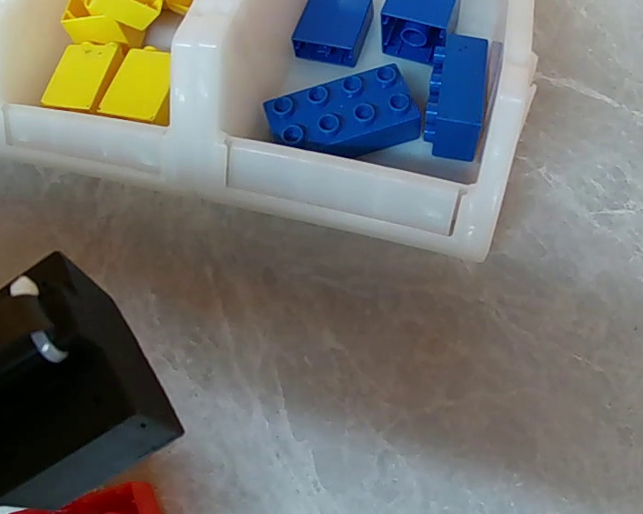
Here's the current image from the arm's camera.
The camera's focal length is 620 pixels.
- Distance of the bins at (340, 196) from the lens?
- ~0.230 m
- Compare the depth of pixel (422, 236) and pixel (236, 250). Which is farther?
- Pixel (236, 250)
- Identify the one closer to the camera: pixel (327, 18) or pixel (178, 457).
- Pixel (178, 457)
